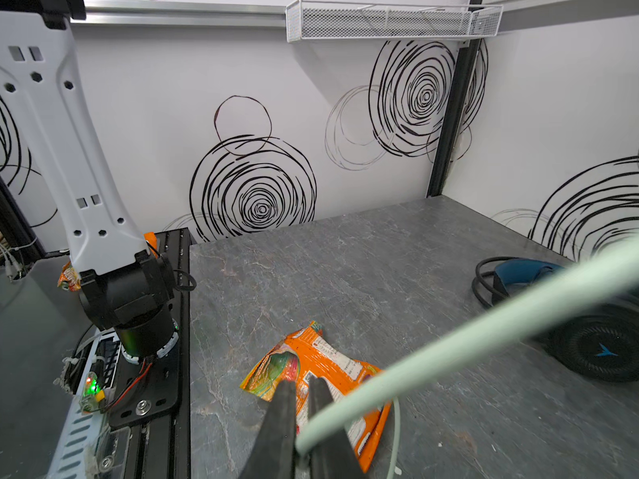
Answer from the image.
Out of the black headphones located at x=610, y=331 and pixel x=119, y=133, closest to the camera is the black headphones located at x=610, y=331.
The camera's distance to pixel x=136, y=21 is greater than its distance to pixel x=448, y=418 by 101 millimeters.
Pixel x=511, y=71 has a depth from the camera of 649 millimeters.
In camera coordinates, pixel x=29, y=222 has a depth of 488 millimeters.
